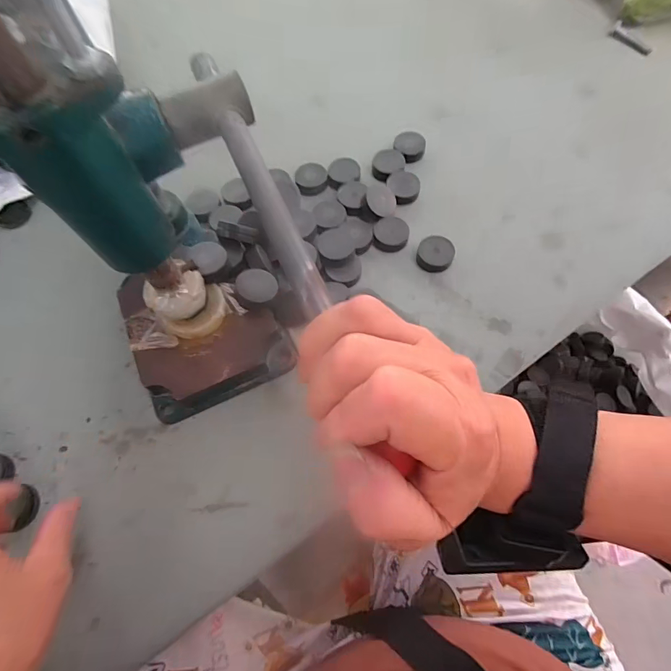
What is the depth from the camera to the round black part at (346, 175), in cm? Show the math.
Edge pixels: (327, 172), (360, 172)
Actual size across the view ≈ 3.3 cm
Apparent size = 360 - 327 = 33 px
Focal length ≈ 410 px
Depth = focal length · actual size / apparent size = 410 · 3.3 / 33 = 41.0 cm
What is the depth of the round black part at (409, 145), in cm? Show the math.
Edge pixels: (393, 146), (426, 146)
Actual size across the view ≈ 3.4 cm
Apparent size = 426 - 393 = 33 px
Depth = focal length · actual size / apparent size = 410 · 3.4 / 33 = 42.2 cm
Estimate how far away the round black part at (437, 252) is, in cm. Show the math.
Edge pixels: (415, 254), (455, 254)
Actual size across the view ≈ 3.6 cm
Apparent size = 455 - 415 = 40 px
Depth = focal length · actual size / apparent size = 410 · 3.6 / 40 = 36.9 cm
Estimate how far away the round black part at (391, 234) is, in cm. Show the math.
Edge pixels: (373, 234), (409, 234)
Actual size across the view ≈ 3.4 cm
Apparent size = 409 - 373 = 36 px
Depth = focal length · actual size / apparent size = 410 · 3.4 / 36 = 38.7 cm
